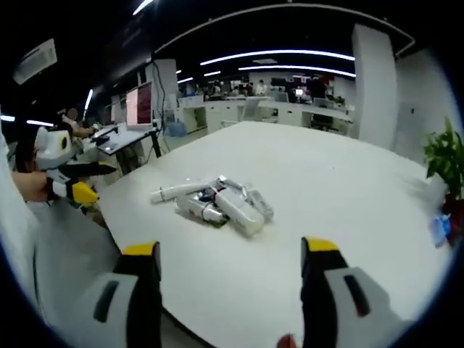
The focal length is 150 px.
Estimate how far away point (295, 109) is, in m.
2.043
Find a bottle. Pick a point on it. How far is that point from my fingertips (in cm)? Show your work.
Where the fingertips would meet: at (243, 235), depth ~ 12.8 cm
Bottle: at (242, 214), depth ~ 27.7 cm
Ahead = object depth - fingertip depth = 27.7 - 12.8 = 14.9 cm
Right of the fingertips ~ 1.1 cm
Down from the fingertips ~ 2.1 cm
Distance = sqrt(ahead**2 + right**2 + down**2) = sqrt(14.9**2 + 1.1**2 + 2.1**2) = 15.1 cm
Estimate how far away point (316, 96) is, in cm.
318.4
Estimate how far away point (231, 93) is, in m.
5.151
